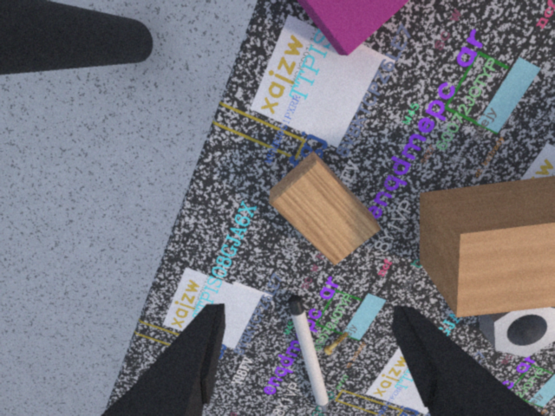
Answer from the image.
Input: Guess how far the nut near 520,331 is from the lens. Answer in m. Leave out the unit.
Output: 0.248
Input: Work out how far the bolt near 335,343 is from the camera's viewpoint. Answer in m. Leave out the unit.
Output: 0.259
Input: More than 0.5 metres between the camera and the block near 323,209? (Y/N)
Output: N
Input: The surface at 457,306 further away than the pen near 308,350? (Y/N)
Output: N
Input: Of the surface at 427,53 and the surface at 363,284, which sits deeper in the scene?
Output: surface at 363,284
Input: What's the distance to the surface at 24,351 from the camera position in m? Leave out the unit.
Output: 1.173
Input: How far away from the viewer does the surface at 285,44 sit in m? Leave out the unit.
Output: 0.191
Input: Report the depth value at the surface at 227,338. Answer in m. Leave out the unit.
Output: 0.263
